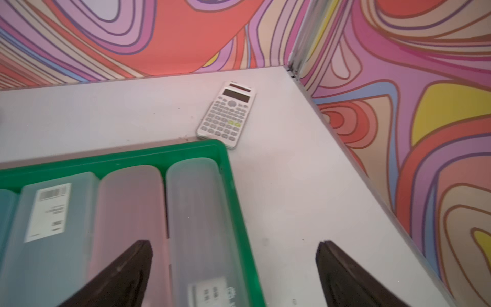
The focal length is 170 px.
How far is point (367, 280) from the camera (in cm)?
6.6
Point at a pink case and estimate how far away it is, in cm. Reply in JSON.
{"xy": [130, 209], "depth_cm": 21.1}
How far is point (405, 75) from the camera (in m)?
0.277
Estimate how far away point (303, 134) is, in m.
0.376
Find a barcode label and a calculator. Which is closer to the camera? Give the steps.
Barcode label: pixel (50, 206), depth ≈ 20.3 cm
Calculator: pixel (222, 124), depth ≈ 34.0 cm
Compare the depths: 20.3 < 34.0
Closer: barcode label
